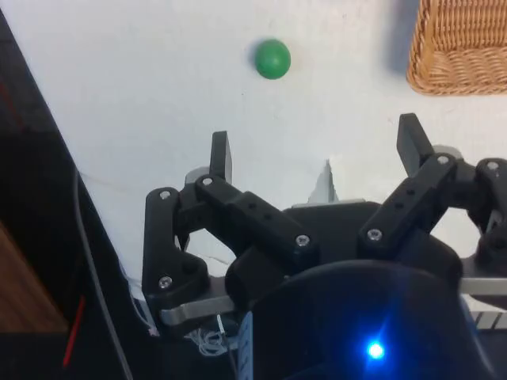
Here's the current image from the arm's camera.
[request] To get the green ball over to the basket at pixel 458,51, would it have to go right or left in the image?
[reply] Right
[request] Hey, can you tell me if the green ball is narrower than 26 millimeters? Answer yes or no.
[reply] No
